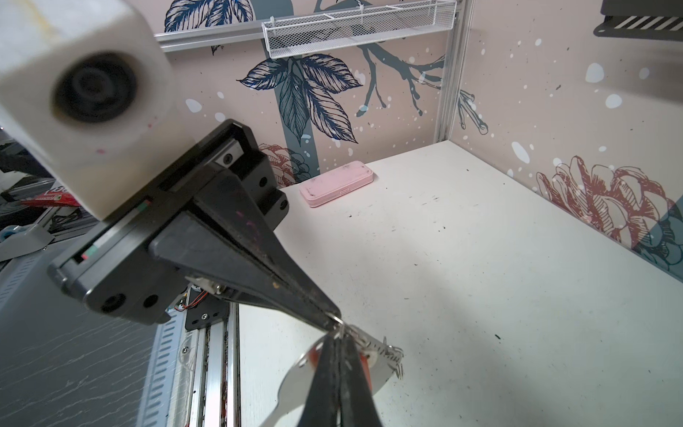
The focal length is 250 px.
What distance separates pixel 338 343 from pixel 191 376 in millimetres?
410

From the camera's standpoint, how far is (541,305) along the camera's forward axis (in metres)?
0.403

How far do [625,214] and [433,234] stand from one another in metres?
0.362

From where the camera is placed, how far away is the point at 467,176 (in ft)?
2.224

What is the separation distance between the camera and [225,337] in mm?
419

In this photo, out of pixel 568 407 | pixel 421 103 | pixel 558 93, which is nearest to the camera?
pixel 568 407

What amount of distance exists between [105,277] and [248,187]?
0.248 feet

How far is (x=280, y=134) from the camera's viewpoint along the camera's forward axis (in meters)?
0.710

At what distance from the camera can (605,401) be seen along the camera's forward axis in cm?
31.0

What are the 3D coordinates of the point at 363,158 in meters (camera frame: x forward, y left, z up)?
(0.847, -0.077, 0.179)

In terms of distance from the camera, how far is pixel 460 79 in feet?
2.508

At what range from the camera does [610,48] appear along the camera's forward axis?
0.443 metres

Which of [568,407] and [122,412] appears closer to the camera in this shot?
[568,407]

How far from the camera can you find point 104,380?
38.2 centimetres

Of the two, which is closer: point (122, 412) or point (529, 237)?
point (122, 412)

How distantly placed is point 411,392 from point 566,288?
31.4cm

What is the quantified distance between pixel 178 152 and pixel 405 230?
493 millimetres

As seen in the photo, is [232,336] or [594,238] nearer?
[232,336]

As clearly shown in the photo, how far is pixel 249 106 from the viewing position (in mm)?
644

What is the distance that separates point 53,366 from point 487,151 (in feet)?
3.466

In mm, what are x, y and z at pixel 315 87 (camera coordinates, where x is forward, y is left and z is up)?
(673, 72, 327)

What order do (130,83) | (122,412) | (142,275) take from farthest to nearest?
(122,412) > (142,275) > (130,83)

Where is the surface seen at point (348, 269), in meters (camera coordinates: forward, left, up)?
(0.492, -0.014, -0.103)
